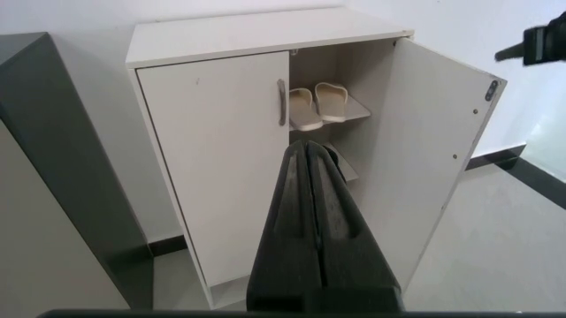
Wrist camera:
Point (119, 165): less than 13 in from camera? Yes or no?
No.

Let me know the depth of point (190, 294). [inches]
That's 34.7 in.

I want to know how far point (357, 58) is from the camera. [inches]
26.5 in or so.

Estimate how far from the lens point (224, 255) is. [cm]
Somewhere near 67.4 cm.

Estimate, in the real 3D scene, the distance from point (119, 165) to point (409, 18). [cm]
Roughly 86.4 cm.

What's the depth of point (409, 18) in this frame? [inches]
Around 30.7 in.

